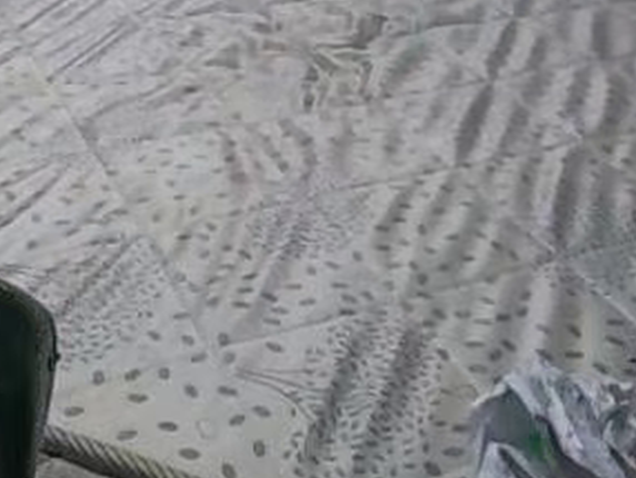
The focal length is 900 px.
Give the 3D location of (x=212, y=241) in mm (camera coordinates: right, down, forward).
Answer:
(-57, 2, 488)

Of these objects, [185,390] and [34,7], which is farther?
[34,7]

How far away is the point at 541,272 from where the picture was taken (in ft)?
1.57

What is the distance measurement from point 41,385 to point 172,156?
1.554ft

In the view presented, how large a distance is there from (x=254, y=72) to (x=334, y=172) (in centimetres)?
15.0

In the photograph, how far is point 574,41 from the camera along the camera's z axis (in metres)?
0.74

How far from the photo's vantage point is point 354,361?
0.41 meters

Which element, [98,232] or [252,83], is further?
[252,83]

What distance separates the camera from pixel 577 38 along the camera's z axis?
741 millimetres

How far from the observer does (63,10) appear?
753 millimetres

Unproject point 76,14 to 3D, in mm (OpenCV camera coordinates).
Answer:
(-198, -182, 745)

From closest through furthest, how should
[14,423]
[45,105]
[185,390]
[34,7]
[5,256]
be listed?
[14,423], [185,390], [5,256], [45,105], [34,7]

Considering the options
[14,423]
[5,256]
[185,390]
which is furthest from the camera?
[5,256]

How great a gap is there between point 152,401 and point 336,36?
0.41 metres

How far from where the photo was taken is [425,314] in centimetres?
44.5

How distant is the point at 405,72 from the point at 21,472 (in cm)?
61.0

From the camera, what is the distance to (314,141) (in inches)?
22.97

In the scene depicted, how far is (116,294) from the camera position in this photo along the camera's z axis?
1.466ft

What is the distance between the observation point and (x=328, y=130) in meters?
0.59

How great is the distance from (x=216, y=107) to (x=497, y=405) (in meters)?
0.34

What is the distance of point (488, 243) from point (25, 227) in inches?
9.96

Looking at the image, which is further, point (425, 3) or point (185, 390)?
point (425, 3)

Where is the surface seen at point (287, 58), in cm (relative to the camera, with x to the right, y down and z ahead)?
(-2.3, -13.3, 68.6)
